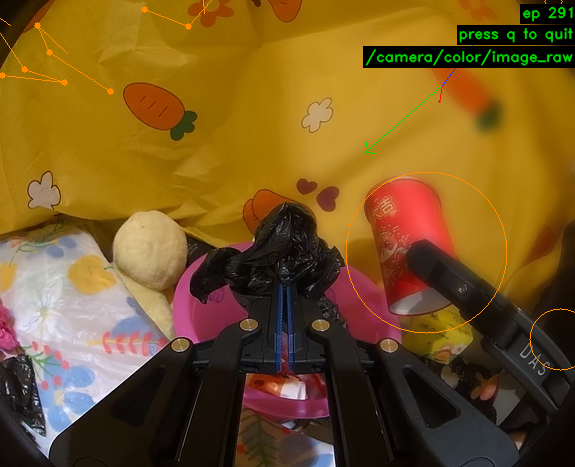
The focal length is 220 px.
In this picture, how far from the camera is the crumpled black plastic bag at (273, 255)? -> 0.116 metres.
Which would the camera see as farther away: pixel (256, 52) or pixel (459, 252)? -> Pixel (256, 52).
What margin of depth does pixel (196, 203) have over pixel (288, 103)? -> 0.129 metres.
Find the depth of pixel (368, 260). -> 0.395 metres.
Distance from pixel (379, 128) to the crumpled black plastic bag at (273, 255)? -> 0.305 metres.
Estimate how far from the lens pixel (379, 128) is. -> 0.305 metres.
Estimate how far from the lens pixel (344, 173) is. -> 0.360 metres.
